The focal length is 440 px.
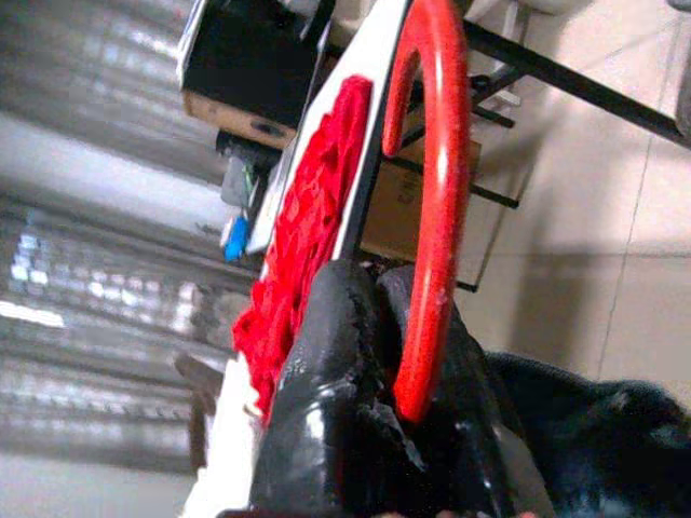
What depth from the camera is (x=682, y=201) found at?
0.844m

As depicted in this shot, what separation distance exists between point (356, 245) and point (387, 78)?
8.30 inches

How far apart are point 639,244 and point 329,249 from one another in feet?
2.403

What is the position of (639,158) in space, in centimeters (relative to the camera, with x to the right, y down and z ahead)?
(65.6, -21.1, 95.9)

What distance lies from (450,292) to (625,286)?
1.032 metres

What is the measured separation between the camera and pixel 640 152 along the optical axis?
0.960m

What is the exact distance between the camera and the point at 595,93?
2.265ft

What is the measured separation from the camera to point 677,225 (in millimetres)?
840

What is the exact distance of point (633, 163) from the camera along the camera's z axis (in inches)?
38.20

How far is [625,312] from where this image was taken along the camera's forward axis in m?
0.891

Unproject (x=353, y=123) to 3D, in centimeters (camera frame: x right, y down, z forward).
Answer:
(1.0, -16.4, 55.0)

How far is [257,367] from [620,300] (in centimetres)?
76.4

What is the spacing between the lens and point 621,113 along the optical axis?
0.714 m

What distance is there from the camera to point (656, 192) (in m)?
0.898

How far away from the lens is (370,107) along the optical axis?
1.815ft

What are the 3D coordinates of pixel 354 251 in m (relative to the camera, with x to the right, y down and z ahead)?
(0.011, -0.001, 0.538)
